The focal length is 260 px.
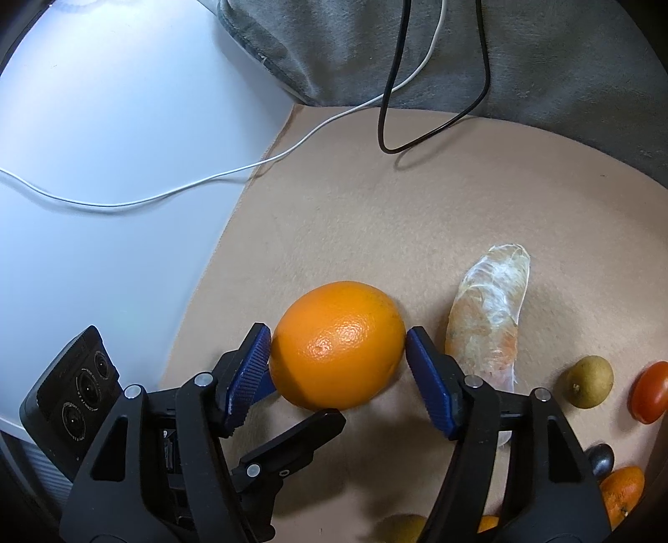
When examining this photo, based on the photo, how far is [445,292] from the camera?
134 mm

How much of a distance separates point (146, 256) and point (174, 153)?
0.111 metres

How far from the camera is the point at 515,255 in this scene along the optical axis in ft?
0.367

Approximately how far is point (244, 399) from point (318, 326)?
4.4 centimetres

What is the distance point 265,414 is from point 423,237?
168 mm

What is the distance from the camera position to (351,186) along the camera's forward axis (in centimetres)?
19.8

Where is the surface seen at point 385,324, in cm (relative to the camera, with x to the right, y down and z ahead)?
(2.1, 2.6, 10.7)

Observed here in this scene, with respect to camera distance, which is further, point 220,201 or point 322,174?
point 220,201

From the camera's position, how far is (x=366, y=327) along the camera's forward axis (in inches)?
4.10

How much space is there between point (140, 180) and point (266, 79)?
0.580 ft

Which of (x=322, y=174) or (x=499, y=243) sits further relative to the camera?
(x=322, y=174)

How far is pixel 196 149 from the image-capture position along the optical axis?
21.9 centimetres

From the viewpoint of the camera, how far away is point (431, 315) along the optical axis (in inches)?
5.27

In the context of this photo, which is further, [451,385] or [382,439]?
[382,439]

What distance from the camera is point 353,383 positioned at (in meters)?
0.101

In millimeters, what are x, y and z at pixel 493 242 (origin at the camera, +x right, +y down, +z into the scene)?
(90, -12, 127)

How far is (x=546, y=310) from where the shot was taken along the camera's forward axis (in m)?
0.099

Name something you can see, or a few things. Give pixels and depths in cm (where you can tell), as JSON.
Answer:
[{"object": "grey cloth", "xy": [543, 63]}, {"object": "mandarin", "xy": [622, 497]}, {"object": "red tomato", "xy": [649, 393]}, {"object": "dark plum", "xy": [601, 457]}, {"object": "peeled citrus segment", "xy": [493, 318], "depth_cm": 10.0}, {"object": "brownish-green fruit", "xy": [589, 380]}]
